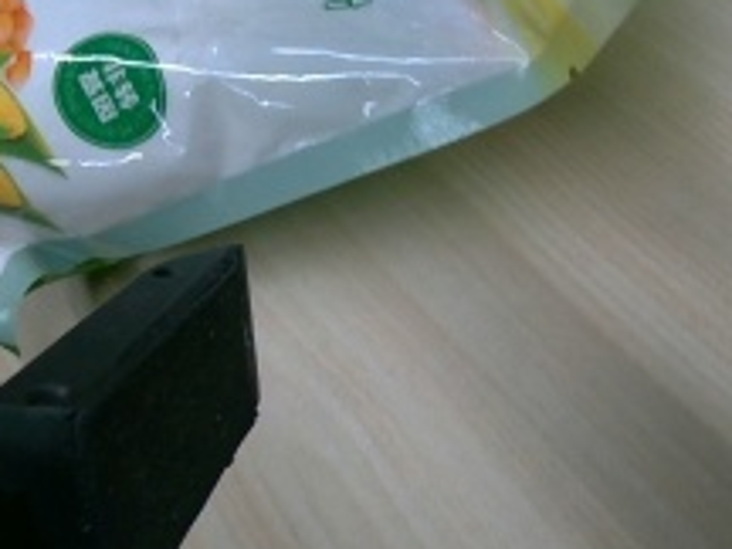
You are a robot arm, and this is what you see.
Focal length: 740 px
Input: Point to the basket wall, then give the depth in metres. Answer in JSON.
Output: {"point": null, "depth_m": null}
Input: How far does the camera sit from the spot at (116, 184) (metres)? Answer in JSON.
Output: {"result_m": 0.170}
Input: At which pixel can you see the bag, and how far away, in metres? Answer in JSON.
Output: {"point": [255, 15], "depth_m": 0.160}
